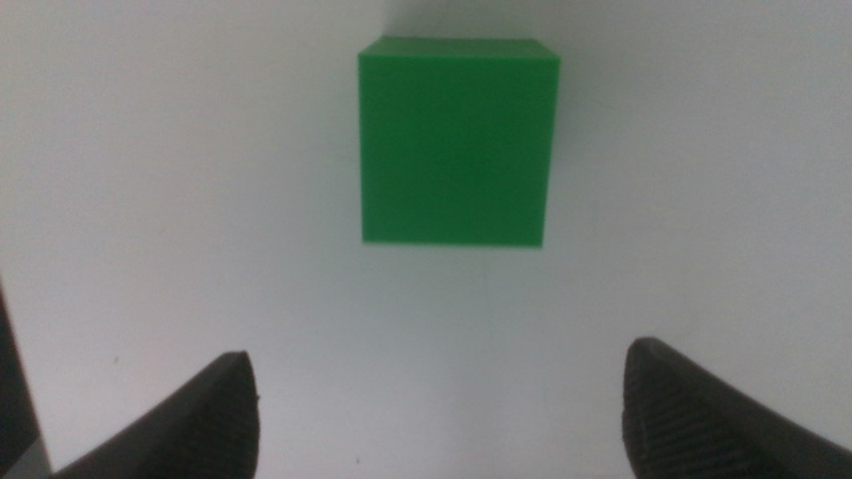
Robot, is the green cube under 3in from your finger tips? Reply YES or NO. -> YES.
